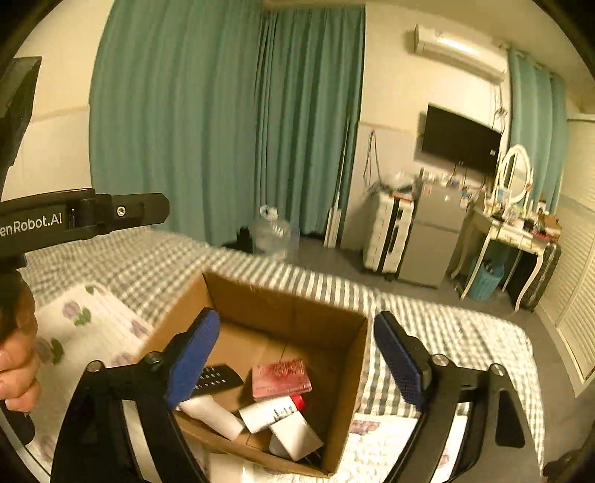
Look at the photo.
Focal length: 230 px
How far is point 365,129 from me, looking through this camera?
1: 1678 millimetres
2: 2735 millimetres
1

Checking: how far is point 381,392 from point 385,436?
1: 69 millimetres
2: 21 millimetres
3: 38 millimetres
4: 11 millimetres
1

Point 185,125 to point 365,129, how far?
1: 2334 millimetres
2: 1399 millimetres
2

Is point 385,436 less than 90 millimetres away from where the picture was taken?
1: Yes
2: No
2

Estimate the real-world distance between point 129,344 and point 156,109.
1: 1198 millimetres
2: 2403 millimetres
1

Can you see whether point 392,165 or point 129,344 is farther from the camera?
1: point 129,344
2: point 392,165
2

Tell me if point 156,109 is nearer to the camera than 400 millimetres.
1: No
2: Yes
1

